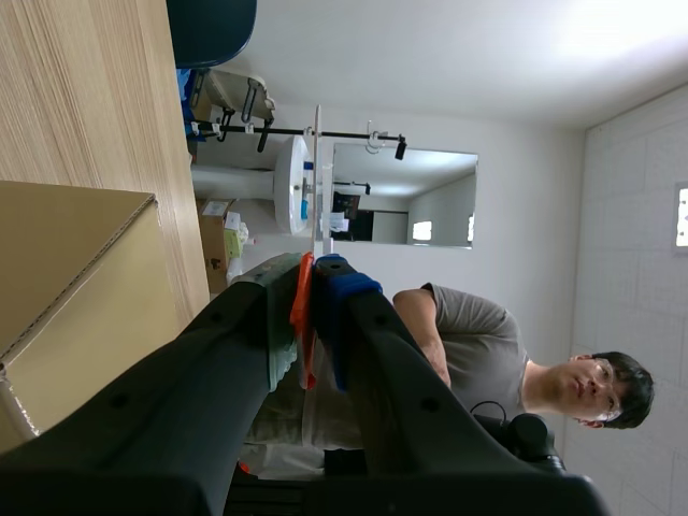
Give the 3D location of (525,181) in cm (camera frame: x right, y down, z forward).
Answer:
(103.5, -44.1, 248.3)

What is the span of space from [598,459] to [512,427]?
5.858 feet

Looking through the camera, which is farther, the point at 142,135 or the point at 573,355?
the point at 573,355

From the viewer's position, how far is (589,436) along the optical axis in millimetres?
2322

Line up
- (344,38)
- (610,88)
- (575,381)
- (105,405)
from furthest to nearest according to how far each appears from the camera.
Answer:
(610,88)
(344,38)
(575,381)
(105,405)

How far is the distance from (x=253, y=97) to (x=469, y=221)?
1415mm

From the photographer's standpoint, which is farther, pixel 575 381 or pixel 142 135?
pixel 575 381

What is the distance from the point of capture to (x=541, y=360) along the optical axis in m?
2.53

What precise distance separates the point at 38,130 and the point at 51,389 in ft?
0.69

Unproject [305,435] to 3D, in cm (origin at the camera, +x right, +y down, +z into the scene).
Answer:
(-10.7, 43.2, 100.3)

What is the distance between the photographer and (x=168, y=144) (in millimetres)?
457

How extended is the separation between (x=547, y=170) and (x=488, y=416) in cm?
195.2

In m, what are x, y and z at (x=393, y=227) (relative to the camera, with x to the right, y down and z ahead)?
(0.281, -0.183, 2.736)

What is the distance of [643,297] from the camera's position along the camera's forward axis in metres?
2.00

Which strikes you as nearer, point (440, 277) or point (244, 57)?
point (244, 57)

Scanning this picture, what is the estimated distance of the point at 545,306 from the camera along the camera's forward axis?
2516 mm

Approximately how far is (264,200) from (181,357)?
2.40 metres

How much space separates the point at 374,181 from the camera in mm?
2751

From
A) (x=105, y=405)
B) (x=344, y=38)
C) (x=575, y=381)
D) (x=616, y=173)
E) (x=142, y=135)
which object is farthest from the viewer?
(x=616, y=173)

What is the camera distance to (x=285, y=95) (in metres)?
2.31

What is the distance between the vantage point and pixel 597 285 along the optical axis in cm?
232.4

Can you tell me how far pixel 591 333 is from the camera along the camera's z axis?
2.35m

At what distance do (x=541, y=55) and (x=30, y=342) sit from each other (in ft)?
6.59
